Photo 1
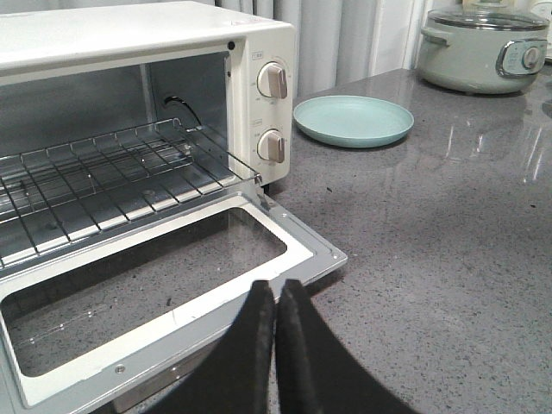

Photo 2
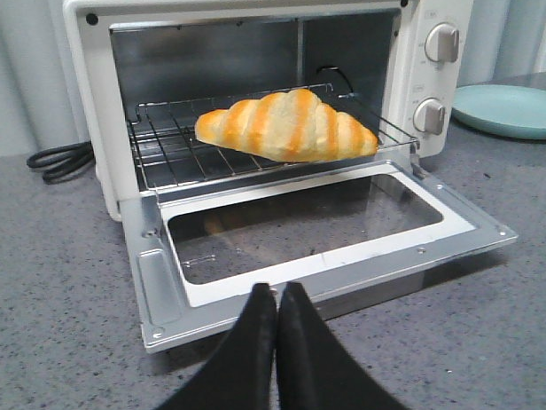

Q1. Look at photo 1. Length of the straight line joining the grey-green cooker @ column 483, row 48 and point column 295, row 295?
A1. 84.6 centimetres

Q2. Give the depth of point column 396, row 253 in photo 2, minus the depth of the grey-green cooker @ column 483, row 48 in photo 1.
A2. -47.2 centimetres

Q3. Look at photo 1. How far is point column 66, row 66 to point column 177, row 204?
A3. 16.5 centimetres

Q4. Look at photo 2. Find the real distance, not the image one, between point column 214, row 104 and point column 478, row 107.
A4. 41.3 centimetres

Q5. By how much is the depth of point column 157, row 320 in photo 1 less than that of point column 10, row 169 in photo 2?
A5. 22.9 centimetres

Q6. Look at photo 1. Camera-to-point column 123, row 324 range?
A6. 35.6 centimetres

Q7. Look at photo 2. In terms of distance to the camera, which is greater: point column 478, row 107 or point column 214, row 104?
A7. point column 478, row 107

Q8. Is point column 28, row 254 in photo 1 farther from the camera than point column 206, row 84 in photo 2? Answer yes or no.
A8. no

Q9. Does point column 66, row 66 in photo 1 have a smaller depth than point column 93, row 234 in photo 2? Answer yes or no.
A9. yes

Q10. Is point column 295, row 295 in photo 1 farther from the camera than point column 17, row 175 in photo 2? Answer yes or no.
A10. no

